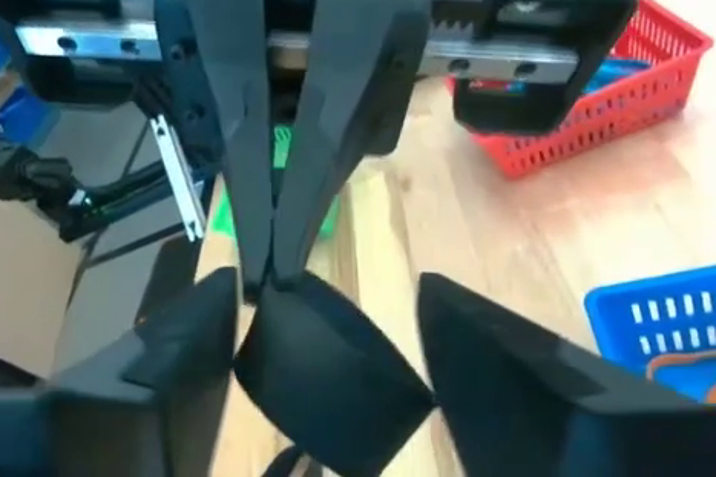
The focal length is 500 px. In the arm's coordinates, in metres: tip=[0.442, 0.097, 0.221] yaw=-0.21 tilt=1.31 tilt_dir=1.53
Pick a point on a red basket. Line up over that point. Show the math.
Red basket: pixel (660, 40)
Going straight down, the gripper lands at: (332, 290)
Error right in the picture ≈ 0.192 m
Error up in the picture ≈ 0.276 m
Picture right, in the arm's axes = (cos(yaw), sin(yaw)) = (cos(-0.21), sin(-0.21)) = (0.978, -0.208)
Picture up, in the arm's axes = (-sin(yaw), cos(yaw)) = (0.208, 0.978)
Move = error right * picture right + error up * picture up = 0.192 * (0.978, -0.208) + 0.276 * (0.208, 0.978) = (0.245, 0.230) m
New position = tip + move = (0.442, 0.097) + (0.245, 0.230) = (0.687, 0.327) m
Distance to move = sqrt(0.245^2 + 0.230^2) = 0.336 m
Already lined up (within 0.02 m)? 0.336 >= 0.02, so no
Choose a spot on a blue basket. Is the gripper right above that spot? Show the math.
Blue basket: pixel (693, 310)
Going straight down, the gripper lands at: (332, 290)
Error right in the picture ≈ 0.097 m
Error up in the picture ≈ 0.080 m, ignoring height (the point only appears below the landing spot because of the viewpoint)
Picture right, in the arm's axes = (cos(yaw), sin(yaw)) = (cos(-0.21), sin(-0.21)) = (0.978, -0.208)
Picture up, in the arm's axes = (-sin(yaw), cos(yaw)) = (0.208, 0.978)
Move = error right * picture right + error up * picture up = 0.097 * (0.978, -0.208) + 0.080 * (0.208, 0.978) = (0.112, 0.058) m
New position = tip + move = (0.442, 0.097) + (0.112, 0.058) = (0.554, 0.155) m
Distance to move = sqrt(0.112^2 + 0.058^2) = 0.126 m
Lined up (within 0.02 m)? 0.126 >= 0.02, so no
